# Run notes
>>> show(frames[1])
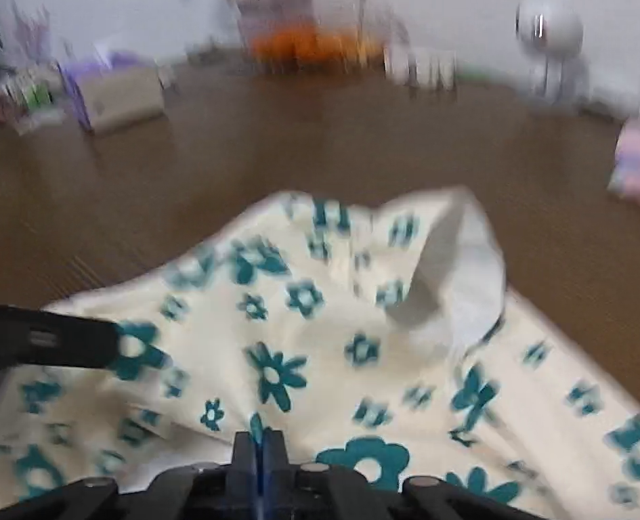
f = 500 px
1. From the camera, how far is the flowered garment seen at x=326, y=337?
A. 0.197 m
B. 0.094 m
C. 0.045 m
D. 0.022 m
A
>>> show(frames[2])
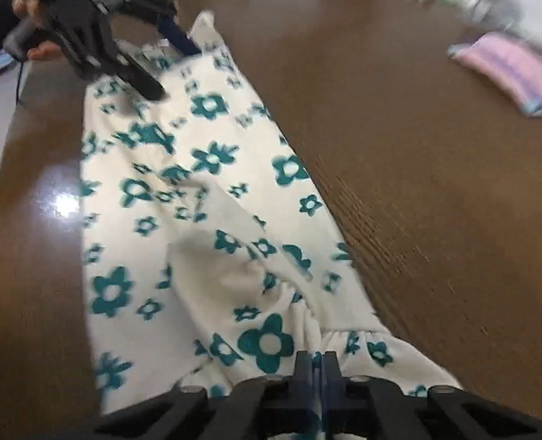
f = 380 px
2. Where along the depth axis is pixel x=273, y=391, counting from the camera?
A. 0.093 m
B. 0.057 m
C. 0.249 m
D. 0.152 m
A
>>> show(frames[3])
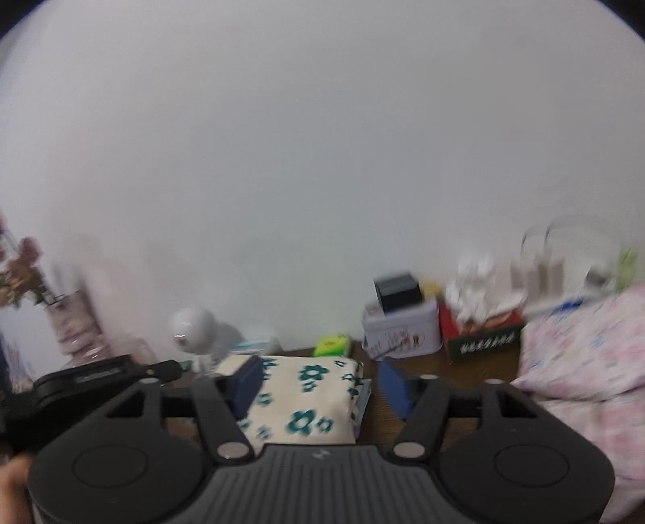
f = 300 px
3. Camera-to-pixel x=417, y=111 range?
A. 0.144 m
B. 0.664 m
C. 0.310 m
C
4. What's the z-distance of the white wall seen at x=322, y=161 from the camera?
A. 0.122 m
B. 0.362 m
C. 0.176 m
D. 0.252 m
B
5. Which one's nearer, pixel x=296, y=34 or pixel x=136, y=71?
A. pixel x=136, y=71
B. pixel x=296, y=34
B
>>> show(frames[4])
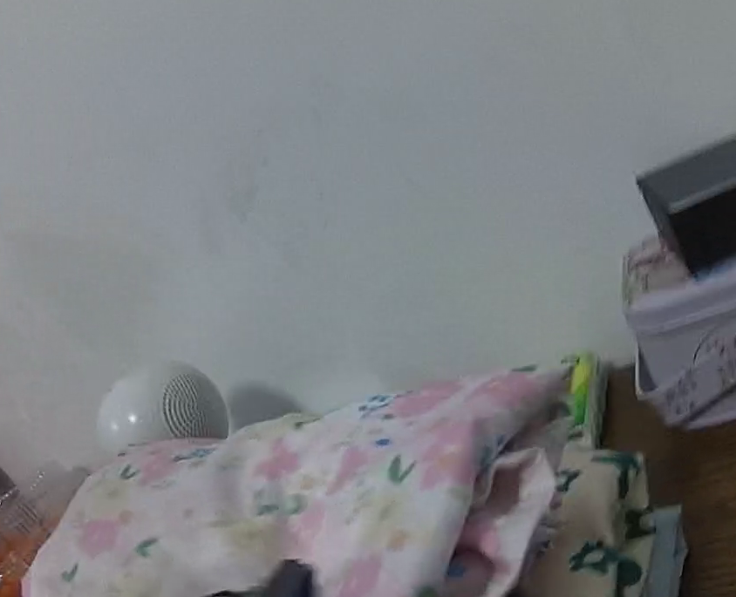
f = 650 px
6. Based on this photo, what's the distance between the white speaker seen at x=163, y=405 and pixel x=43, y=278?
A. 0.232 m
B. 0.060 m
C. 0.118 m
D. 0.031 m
A
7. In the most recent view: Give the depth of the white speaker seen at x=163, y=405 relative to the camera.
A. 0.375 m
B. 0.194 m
A
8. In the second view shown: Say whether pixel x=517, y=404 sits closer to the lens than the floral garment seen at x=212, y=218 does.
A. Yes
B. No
A
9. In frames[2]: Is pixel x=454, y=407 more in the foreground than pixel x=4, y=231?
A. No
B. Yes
B
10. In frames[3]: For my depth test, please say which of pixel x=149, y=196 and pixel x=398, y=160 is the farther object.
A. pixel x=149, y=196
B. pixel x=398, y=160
A
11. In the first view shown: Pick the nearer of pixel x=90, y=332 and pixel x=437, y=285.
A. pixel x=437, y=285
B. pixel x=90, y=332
B
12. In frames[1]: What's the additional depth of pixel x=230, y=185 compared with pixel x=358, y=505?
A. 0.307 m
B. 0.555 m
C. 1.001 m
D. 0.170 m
A
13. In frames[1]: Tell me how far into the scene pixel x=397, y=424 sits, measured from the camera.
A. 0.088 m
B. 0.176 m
B
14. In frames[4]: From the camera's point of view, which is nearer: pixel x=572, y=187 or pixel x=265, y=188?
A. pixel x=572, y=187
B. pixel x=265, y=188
A
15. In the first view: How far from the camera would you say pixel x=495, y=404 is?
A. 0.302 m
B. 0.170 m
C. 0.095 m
B
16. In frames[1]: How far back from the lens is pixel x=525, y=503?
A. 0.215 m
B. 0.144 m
B
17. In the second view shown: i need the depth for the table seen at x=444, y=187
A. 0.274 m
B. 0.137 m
A
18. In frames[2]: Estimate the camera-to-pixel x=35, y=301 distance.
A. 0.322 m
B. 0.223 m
B
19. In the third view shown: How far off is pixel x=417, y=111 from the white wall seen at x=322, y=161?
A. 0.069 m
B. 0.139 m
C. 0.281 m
B
